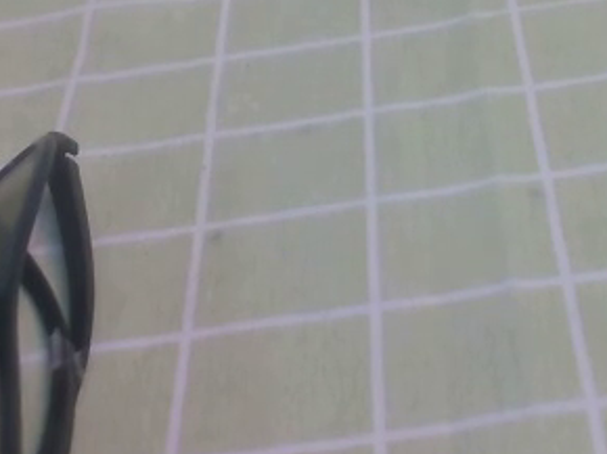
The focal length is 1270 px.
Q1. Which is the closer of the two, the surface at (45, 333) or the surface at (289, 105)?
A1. Between the surface at (289, 105) and the surface at (45, 333), the nearer to the camera turns out to be the surface at (45, 333).

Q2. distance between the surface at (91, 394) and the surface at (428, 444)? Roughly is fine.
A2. distance from the surface at (91, 394) to the surface at (428, 444) is roughly 92 millimetres

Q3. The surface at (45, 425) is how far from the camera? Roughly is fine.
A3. From the viewpoint of this photo, the surface at (45, 425) is 330 millimetres away.

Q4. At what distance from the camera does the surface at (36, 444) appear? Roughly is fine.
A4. By my estimate, the surface at (36, 444) is 326 millimetres from the camera.

